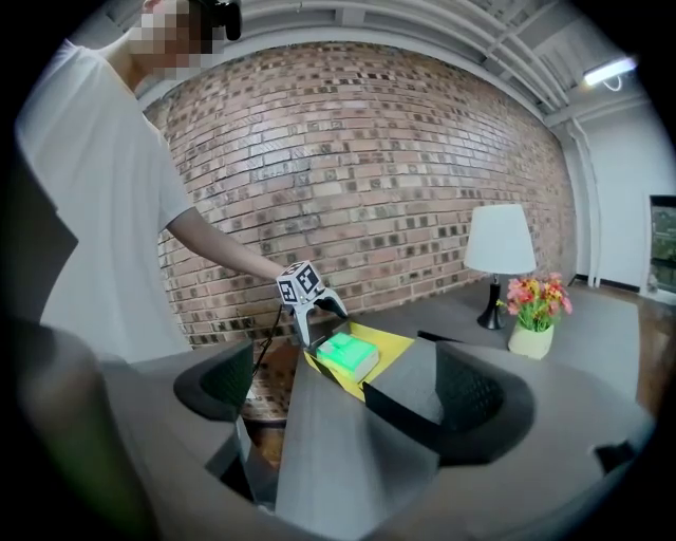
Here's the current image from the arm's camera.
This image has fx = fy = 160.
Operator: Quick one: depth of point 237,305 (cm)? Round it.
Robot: From the look of it, point 237,305 is 61 centimetres from the camera.
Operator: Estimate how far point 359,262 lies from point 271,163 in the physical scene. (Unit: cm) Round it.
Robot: The actual distance between point 271,163 and point 359,262 is close to 55 centimetres.
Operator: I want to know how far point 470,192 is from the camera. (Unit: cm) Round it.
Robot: The range from the camera to point 470,192 is 65 centimetres.
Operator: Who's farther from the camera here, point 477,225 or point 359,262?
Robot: In terms of distance to the camera, between point 477,225 and point 359,262 the larger belongs to point 359,262.
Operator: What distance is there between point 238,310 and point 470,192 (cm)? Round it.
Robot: Point 238,310 and point 470,192 sit about 127 centimetres from each other.
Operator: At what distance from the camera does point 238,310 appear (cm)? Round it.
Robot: The camera is separated from point 238,310 by 61 centimetres.
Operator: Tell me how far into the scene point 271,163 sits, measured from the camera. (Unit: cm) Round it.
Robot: Relative to the camera, point 271,163 sits at a depth of 55 centimetres.
